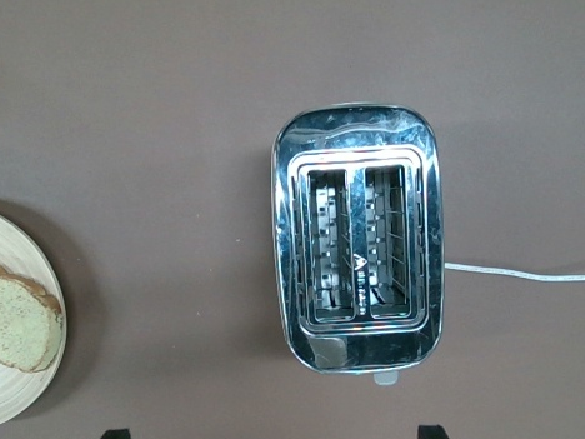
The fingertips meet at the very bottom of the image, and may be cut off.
the toaster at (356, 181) forward offset from the fingertips along the approach axis: 285 mm.
gripper-frame up/down to the toaster: Up 97 mm.
the toaster L/R of the fingertips: Right.
